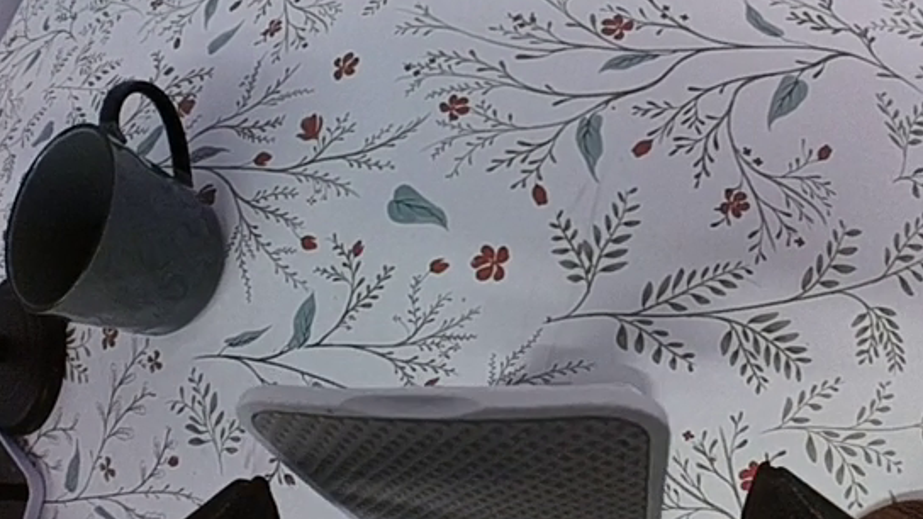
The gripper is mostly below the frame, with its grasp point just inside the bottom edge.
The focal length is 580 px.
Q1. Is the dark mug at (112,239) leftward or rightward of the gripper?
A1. left

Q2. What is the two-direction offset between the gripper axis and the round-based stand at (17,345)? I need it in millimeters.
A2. 317 mm left / 107 mm down

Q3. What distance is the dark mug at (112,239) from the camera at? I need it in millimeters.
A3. ~200 mm

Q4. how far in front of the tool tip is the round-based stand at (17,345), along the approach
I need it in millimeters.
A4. ~159 mm

